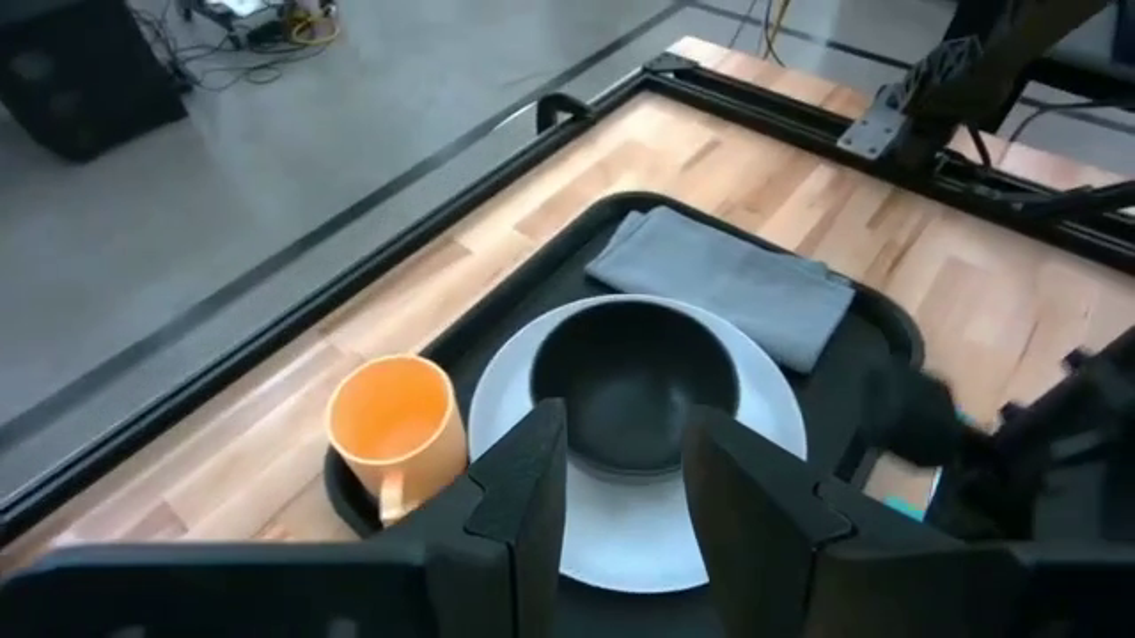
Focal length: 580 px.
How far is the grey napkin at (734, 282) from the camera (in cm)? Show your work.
Actual size: about 23.5 cm
Endpoints: (618, 229), (834, 328)
Size in pixels = sqrt((834 - 618)^2 + (328 - 229)^2) = 238 px
Distance = focal length * actual size / size in pixels = 580 * 23.5 / 238 = 57.3 cm
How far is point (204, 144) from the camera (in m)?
2.323
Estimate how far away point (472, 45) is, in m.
2.881
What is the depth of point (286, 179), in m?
2.173
